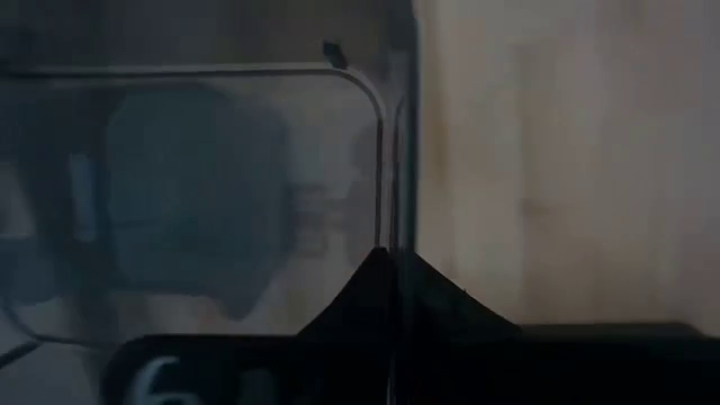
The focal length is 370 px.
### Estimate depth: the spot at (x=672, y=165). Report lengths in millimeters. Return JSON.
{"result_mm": 220}

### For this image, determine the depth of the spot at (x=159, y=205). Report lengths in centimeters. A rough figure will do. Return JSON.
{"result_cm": 26}

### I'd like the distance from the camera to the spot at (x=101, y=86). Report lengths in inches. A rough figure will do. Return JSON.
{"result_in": 10}

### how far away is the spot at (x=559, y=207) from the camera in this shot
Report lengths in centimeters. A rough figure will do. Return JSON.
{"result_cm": 24}

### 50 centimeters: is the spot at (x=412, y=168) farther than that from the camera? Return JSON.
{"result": false}

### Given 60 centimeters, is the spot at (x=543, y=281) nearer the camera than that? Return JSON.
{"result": true}

